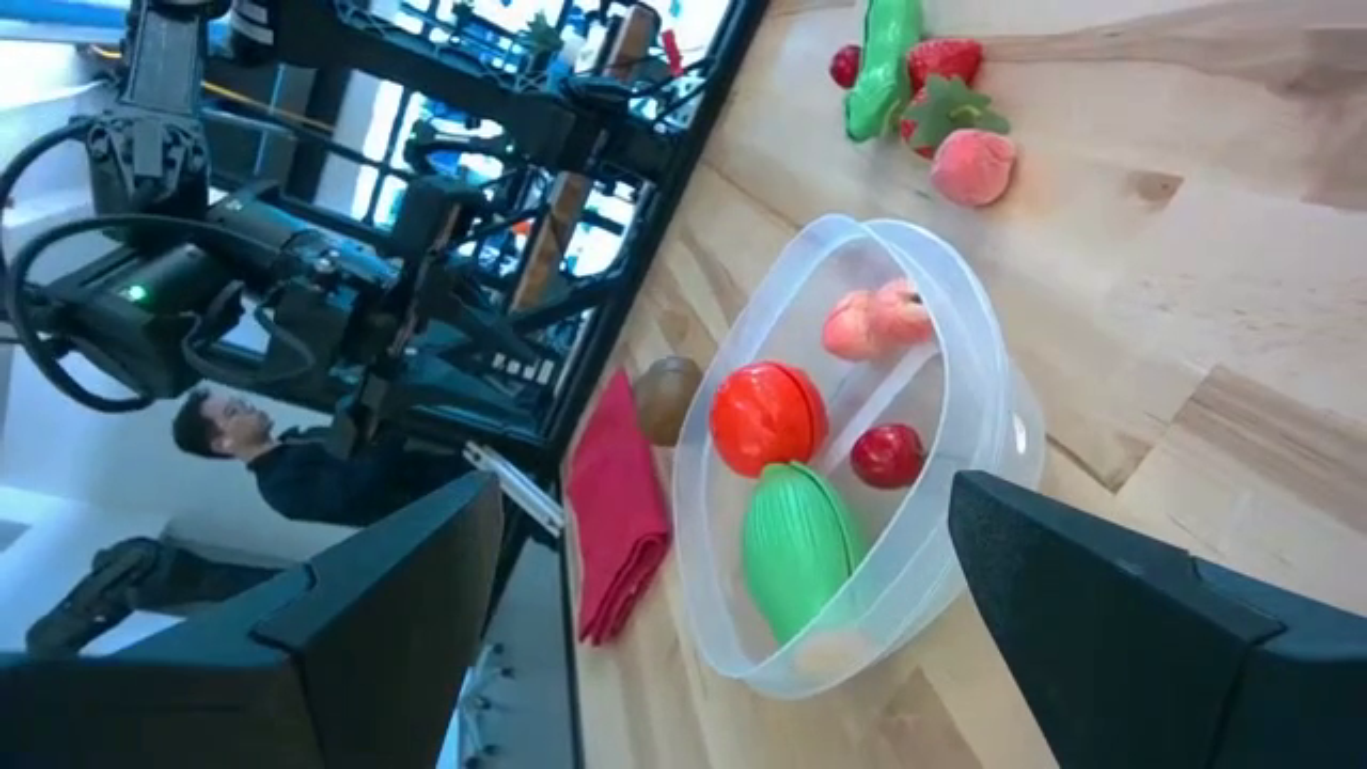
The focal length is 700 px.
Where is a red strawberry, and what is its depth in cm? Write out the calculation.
Pixel: (947, 56)
Edge pixels: (908, 67), (982, 58)
Apparent size = √((982 - 908)² + (67 - 58)²) = 75 px
Actual size ≈ 3.3 cm
Depth = focal length · actual size / apparent size = 700 · 3.3 / 75 = 30.8 cm
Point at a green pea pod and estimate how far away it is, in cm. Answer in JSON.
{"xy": [881, 95], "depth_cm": 35.2}
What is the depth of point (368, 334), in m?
0.40
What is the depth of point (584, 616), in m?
0.52
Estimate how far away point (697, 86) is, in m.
0.70
